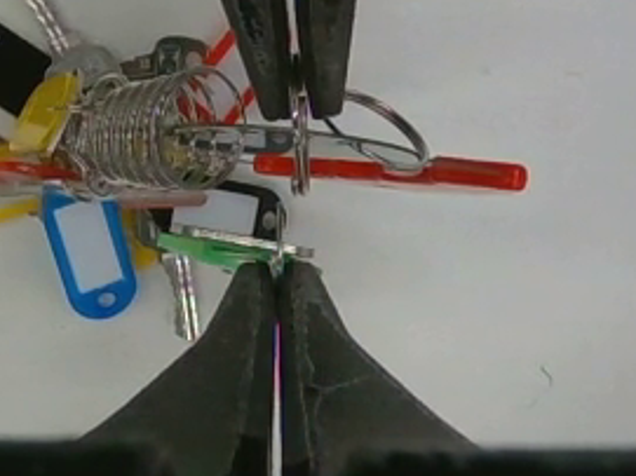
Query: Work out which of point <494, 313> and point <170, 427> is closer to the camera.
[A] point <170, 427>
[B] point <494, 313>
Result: A
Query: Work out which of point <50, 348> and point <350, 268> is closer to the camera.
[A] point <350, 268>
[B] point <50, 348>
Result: B
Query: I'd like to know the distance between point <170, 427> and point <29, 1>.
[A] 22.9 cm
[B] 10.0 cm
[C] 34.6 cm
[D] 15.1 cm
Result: A
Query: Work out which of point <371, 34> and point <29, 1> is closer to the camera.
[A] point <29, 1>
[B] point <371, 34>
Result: A
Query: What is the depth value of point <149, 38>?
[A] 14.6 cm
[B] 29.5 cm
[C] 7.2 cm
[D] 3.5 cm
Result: B
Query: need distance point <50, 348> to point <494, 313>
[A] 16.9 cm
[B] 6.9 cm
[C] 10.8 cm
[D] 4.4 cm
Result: A
